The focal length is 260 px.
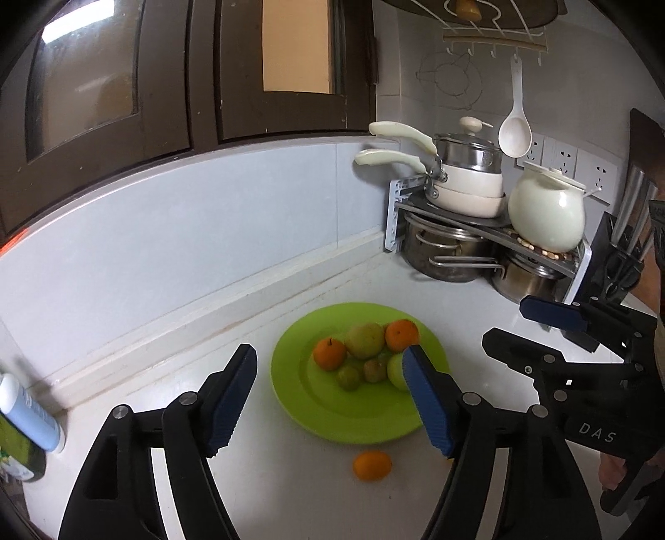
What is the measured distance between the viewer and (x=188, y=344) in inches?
12.96

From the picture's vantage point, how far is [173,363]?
307mm

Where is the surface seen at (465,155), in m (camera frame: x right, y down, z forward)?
(0.240, -0.223, 0.367)

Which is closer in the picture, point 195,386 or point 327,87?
point 195,386

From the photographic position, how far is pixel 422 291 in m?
0.445

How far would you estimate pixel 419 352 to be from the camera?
0.344 ft

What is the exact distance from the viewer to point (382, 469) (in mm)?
182

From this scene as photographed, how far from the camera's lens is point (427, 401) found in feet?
0.273

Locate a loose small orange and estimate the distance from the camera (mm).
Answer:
(372, 465), 184 mm

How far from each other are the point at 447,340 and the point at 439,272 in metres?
0.162

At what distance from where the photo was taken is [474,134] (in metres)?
0.372

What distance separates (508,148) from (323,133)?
0.351m

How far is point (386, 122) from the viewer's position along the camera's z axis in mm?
345

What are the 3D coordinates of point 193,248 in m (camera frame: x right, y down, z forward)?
(-0.180, -0.043, 0.300)

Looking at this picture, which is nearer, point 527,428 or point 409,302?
point 527,428

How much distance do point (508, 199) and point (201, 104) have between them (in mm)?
537

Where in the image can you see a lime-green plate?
[333,411]

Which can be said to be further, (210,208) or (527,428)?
(210,208)

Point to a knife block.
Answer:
(619, 258)

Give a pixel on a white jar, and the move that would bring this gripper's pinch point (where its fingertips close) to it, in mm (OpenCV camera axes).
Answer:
(545, 216), offset (325, -133, 145)

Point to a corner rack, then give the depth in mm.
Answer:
[466,220], 385 mm

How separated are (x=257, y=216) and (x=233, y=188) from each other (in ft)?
0.190
